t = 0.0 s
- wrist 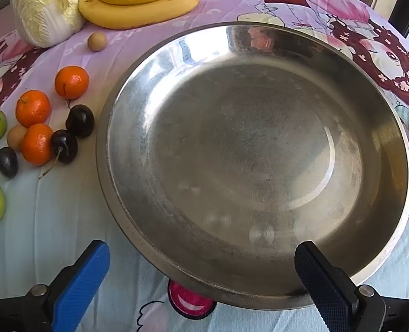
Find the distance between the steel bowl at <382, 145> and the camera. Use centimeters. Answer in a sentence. I'd estimate 14.7 centimetres.
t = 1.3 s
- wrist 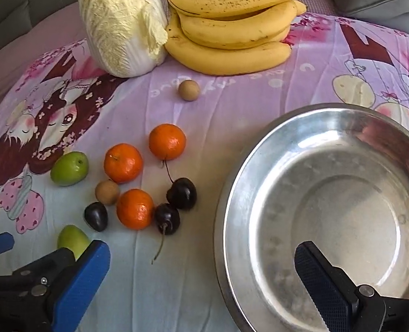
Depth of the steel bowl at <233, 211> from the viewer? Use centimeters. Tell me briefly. 16.7 centimetres, roughly.
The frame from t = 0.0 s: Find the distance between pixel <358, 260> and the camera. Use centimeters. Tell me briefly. Around 10.3 centimetres.
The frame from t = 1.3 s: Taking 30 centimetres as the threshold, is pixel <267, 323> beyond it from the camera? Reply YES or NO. NO
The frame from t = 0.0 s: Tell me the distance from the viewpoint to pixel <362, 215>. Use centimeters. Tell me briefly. About 13.2 centimetres.
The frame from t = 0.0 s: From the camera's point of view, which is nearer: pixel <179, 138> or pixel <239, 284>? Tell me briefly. Closer: pixel <239, 284>
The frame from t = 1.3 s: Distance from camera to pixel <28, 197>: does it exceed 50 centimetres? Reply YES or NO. NO
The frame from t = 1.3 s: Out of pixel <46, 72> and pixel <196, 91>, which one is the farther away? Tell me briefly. Farther: pixel <46, 72>
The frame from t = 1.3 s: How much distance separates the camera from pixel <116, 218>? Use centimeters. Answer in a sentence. I'd estimate 21.0 centimetres.
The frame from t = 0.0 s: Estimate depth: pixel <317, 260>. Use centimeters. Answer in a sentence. It's roughly 8.4 centimetres from the lens.
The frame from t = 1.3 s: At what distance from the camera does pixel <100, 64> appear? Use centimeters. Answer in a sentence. I'd estimate 27.4 centimetres.
